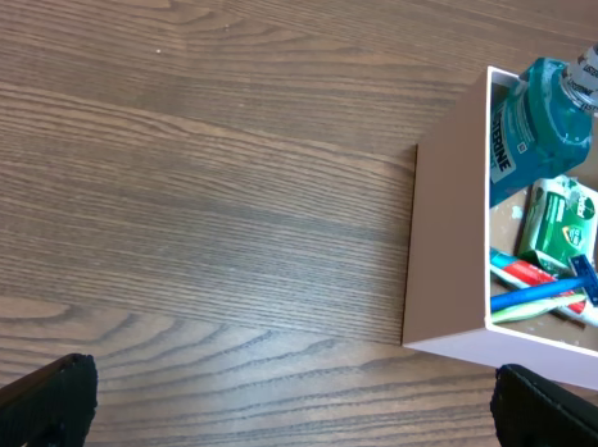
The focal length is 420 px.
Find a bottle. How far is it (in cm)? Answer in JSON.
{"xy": [563, 90], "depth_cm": 23.9}
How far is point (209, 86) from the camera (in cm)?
35.6
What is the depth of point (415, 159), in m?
0.376
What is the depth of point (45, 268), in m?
0.278
